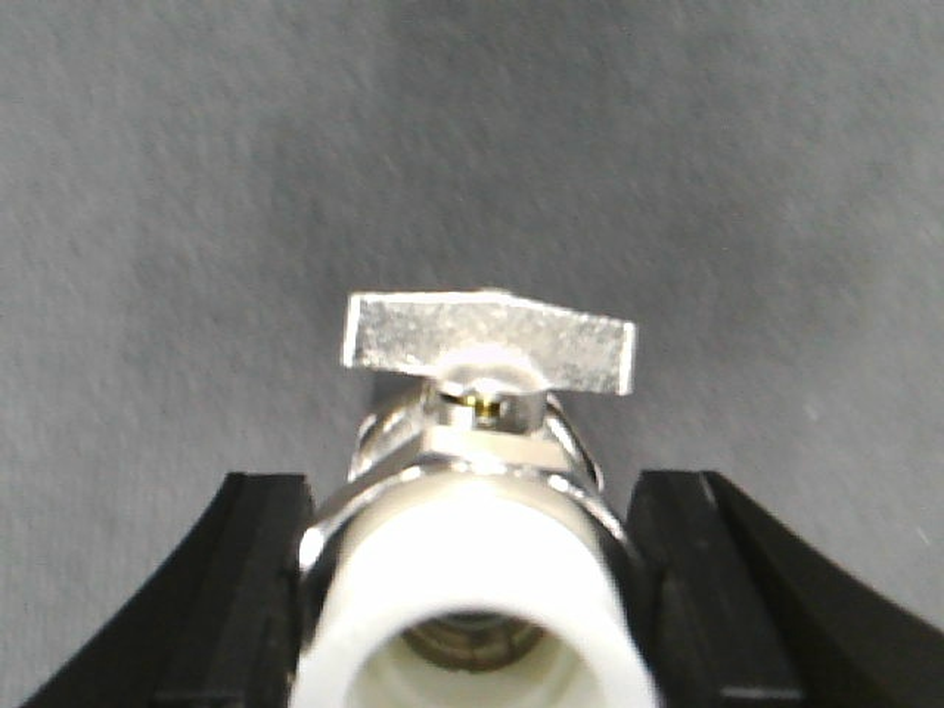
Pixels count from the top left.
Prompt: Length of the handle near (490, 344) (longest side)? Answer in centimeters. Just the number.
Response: 5.0

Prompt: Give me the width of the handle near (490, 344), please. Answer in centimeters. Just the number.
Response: 1.8

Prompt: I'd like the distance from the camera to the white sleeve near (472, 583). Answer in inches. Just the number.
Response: 3.4

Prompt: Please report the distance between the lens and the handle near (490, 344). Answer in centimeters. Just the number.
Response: 12.5

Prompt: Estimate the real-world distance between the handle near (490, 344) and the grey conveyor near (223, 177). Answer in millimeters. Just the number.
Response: 90

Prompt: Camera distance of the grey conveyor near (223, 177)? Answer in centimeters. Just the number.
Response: 17.7

